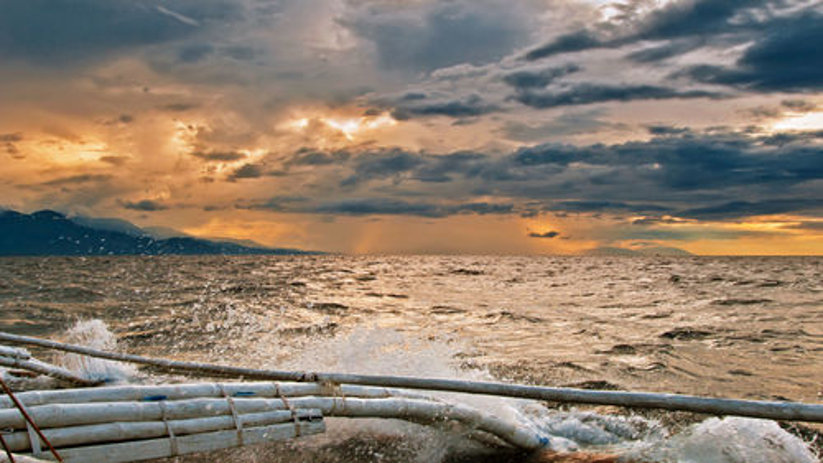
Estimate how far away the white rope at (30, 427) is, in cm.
337.8
